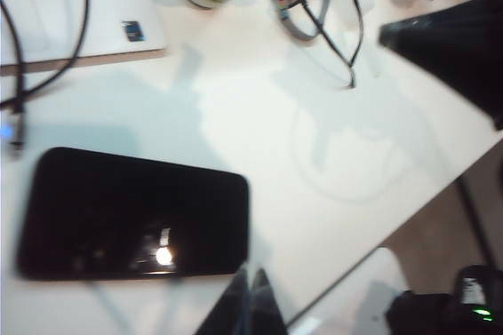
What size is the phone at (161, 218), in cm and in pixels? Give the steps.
Real size ≈ 15.7 cm
Endpoints: (27, 212), (248, 223)
Size in the image = √((248 - 27)² + (223 - 212)²) = 221 px
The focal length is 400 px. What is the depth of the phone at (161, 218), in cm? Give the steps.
Distance from the camera = focal length × real size / size in the image = 400 × 15.7 / 221 = 28.4 cm
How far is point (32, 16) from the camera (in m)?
0.275
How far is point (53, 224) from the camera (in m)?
0.244
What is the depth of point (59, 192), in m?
0.251
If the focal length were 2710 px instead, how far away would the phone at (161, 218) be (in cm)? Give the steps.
Distance from the camera = focal length × real size / size in the image = 2710 × 15.7 / 221 = 192.5 cm
